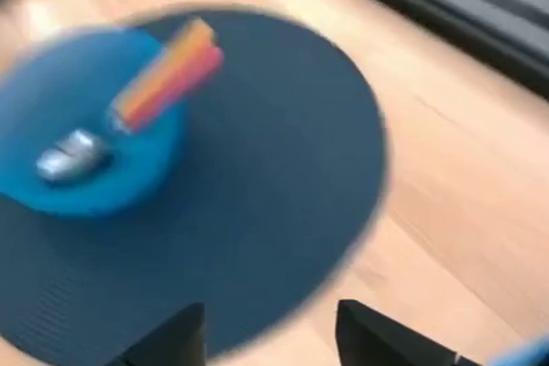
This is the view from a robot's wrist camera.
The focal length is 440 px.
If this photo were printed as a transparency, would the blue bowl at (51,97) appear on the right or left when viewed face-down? Right.
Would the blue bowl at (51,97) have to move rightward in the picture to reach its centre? Yes.
